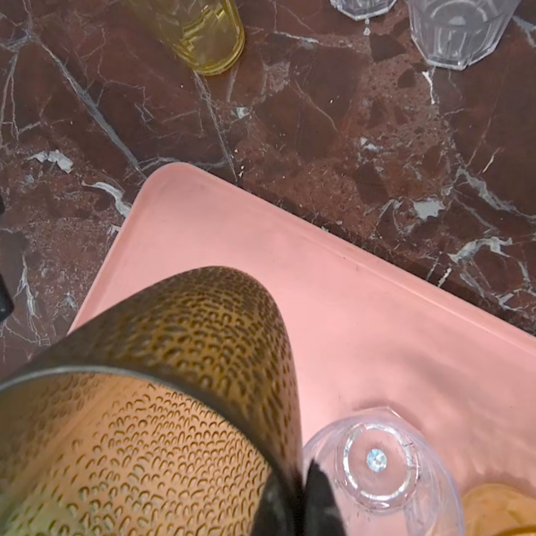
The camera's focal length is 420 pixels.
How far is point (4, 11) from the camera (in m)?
0.453
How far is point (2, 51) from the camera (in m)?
0.443
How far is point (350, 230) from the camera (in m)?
0.322
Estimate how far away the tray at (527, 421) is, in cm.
28.2
